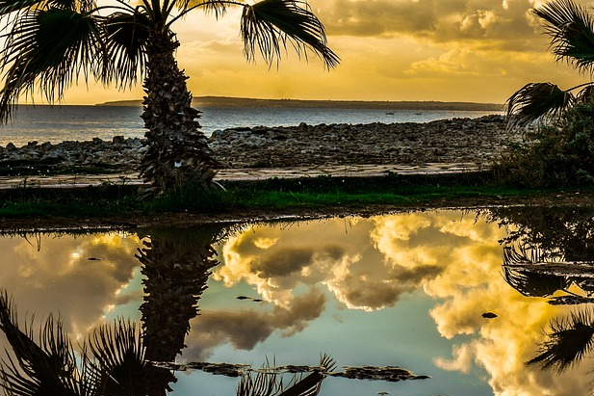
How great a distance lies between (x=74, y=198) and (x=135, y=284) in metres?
5.12

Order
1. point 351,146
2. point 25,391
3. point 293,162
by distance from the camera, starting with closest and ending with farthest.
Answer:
point 25,391 < point 293,162 < point 351,146

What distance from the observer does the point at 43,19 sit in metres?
11.2

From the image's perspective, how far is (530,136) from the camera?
1564 cm

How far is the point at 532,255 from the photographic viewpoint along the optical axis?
346 inches

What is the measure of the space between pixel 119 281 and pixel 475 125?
2866 centimetres

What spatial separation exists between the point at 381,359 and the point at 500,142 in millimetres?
20329

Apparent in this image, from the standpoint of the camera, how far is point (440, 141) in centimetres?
2652

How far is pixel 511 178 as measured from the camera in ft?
49.3

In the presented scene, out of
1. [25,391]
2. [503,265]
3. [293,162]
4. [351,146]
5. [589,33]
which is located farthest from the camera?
[351,146]

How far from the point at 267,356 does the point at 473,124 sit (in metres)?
31.3

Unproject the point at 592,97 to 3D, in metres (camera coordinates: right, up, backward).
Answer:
(5.03, 1.71, -15.35)

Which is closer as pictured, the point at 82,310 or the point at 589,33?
the point at 82,310

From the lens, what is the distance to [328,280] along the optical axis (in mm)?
7991

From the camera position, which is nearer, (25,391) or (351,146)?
(25,391)

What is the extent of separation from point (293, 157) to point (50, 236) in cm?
1069

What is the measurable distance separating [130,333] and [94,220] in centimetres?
540

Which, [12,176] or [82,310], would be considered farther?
[12,176]

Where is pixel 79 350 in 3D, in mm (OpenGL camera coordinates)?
(-1323, -935, -5854)

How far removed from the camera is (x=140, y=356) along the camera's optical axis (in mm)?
5712

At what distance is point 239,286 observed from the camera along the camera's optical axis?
7.75 m

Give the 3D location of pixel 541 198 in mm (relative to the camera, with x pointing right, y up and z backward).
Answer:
(3682, 2, -13657)

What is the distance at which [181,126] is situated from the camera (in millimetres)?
12003
